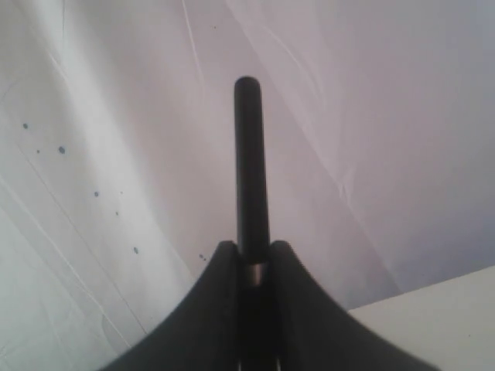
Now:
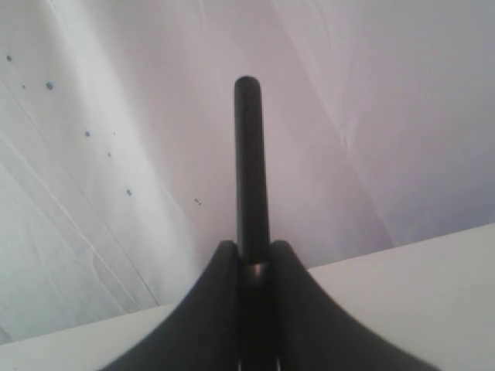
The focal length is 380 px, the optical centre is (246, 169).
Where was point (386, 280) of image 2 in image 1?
[391, 332]
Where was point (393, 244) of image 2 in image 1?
[401, 294]
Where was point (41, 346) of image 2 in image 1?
out of view
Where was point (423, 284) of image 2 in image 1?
[428, 333]
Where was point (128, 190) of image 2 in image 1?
[134, 248]
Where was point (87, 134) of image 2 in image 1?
[96, 194]
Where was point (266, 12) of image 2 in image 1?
[258, 75]
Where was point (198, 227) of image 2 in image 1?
hidden
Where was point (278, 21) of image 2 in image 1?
[270, 82]
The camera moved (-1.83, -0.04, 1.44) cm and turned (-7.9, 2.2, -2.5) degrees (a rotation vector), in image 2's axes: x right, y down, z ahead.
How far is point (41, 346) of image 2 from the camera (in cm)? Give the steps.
Match in image 1: out of view, so can't triangulate
Estimated depth ≈ 60.0 cm
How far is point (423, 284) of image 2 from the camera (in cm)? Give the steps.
Match in image 1: (428, 333)
Lens distortion: small
Without the rotation = (428, 333) rotated by (7.9, -2.2, 2.5) degrees = (396, 279)
Disparity in x = 396 − 423 = -27 px
Pixels from centre = 396 − 246 = 150 px
Depth = (focal length × move right − pixels from centre × move ahead) / disparity = (380 × (-1.83) − 150 × 1.44) / (-27) = (-695.4 − 216) / (-27) = -911.4 / (-27) = 33.8 cm
